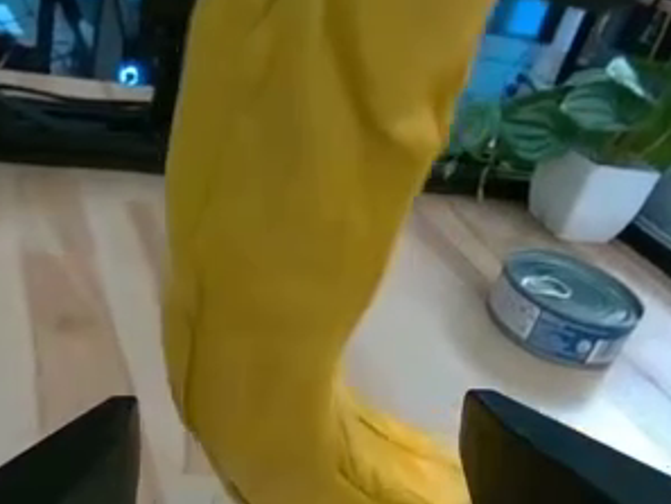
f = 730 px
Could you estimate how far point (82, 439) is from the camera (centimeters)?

around 8.5 cm

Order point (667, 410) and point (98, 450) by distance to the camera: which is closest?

point (98, 450)

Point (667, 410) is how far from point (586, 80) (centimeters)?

around 25.2 cm

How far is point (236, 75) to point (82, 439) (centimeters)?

around 4.6 cm

